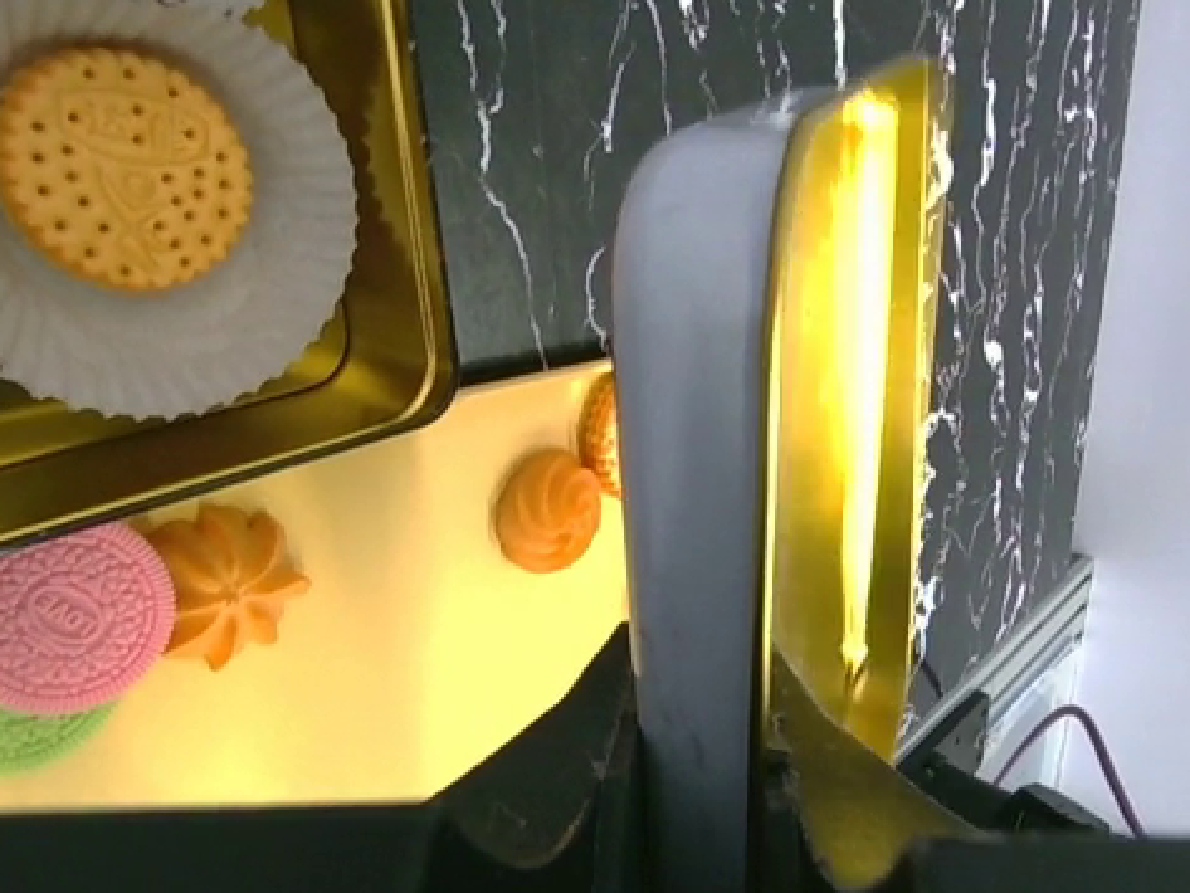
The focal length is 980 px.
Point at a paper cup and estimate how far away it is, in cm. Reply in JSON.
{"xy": [184, 350], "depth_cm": 21.2}
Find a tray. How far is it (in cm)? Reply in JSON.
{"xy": [16, 471], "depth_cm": 19.7}
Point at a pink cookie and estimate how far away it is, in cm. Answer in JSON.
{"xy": [49, 627], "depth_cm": 20.7}
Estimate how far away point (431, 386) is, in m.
0.231
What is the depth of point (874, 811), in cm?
7.7
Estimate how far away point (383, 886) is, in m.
0.034
